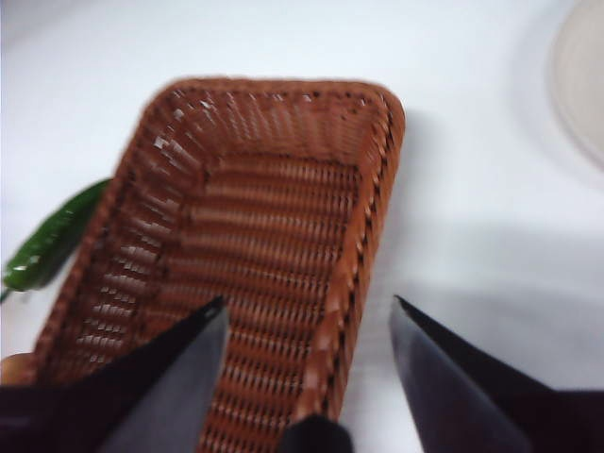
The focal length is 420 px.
How far is the spot at (469,262) from where the picture was taken?
(a) 277 mm
(b) 404 mm
(c) 190 mm
(a)
Which would the camera see as farther away: the spot at (541,339) or the spot at (448,142)?
(a) the spot at (541,339)
(b) the spot at (448,142)
(b)
Estimate, in the real 3D scene, the distance from the spot at (469,262) to the spot at (235,149).
(a) 136 mm
(b) 200 mm
(c) 92 mm
(d) 295 mm
(b)
Okay, the spot at (117,313) versus the spot at (235,149): which one's closer to the camera?
(a) the spot at (117,313)
(b) the spot at (235,149)
(a)
